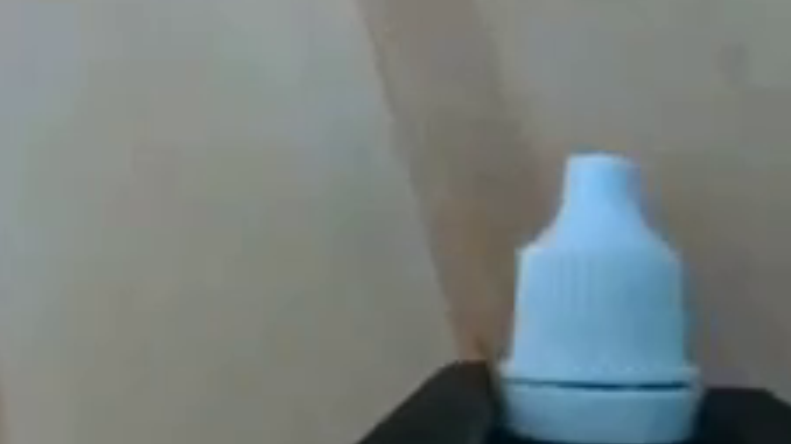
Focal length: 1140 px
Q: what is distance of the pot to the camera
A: I can't tell, because I don't see any pot.
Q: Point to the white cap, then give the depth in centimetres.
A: (600, 298), 9.8 cm
